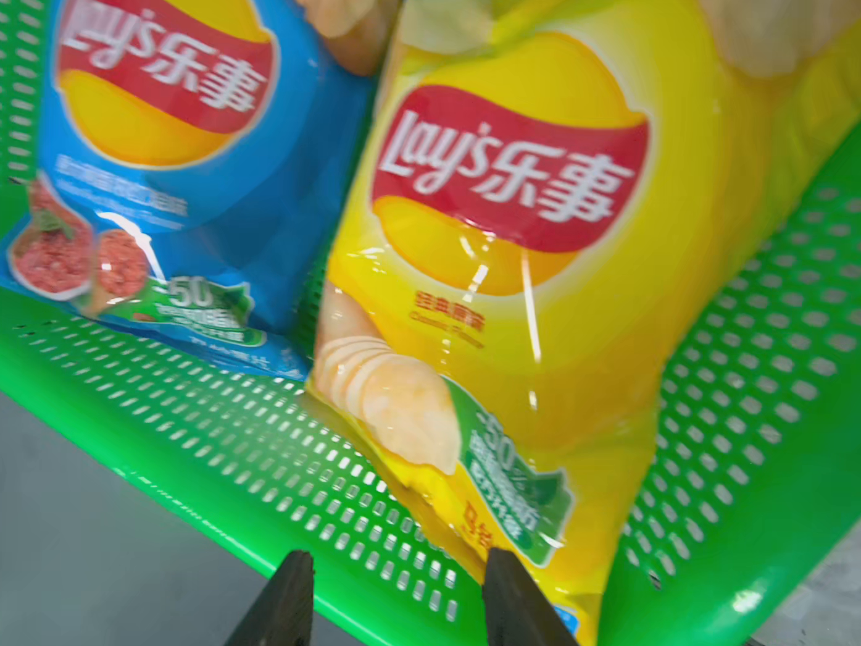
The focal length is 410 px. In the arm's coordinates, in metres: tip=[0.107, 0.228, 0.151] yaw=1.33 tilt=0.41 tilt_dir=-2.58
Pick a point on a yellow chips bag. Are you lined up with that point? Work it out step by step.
Yellow chips bag: at (529, 227)
Going straight down, the gripper lands at: (452, 446)
Gap right in the image ≈ 0.023 m
Gap up in the image ≈ 0.071 m
Image right, in the arm's axes = (cos(yaw), sin(yaw)) = (cos(1.33), sin(1.33)) = (0.238, 0.971)
Image up, in the arm's axes = (-sin(yaw), cos(yaw)) = (-0.971, 0.238)
Move = gap right × image right + gap up × image up = 0.023 × (0.238, 0.971) + 0.071 × (-0.971, 0.238) = (-0.063, 0.039) m
New position = tip + move = (0.107, 0.228) + (-0.063, 0.039) = (0.044, 0.267) m
Length of the move = √((-0.063)² + 0.039²) = 0.074 m
Lined up (within 0.02 m)? 0.074 ≥ 0.02, so no
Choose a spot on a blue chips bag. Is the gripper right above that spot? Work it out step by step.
Blue chips bag: at (158, 131)
Going straight down, the gripper lands at: (452, 446)
Gap right in the image ≈ -0.108 m
Gap up in the image ≈ 0.104 m
Image right, in the arm's axes = (cos(yaw), sin(yaw)) = (cos(1.33), sin(1.33)) = (0.238, 0.971)
Image up, in the arm's axes = (-sin(yaw), cos(yaw)) = (-0.971, 0.238)
Move = gap right × image right + gap up × image up = -0.108 × (0.238, 0.971) + 0.104 × (-0.971, 0.238) = (-0.127, -0.080) m
New position = tip + move = (0.107, 0.228) + (-0.127, -0.080) = (-0.020, 0.148) m
Length of the move = √((-0.127)² + (-0.080)²) = 0.150 m
Lined up (within 0.02 m)? 0.150 ≥ 0.02, so no
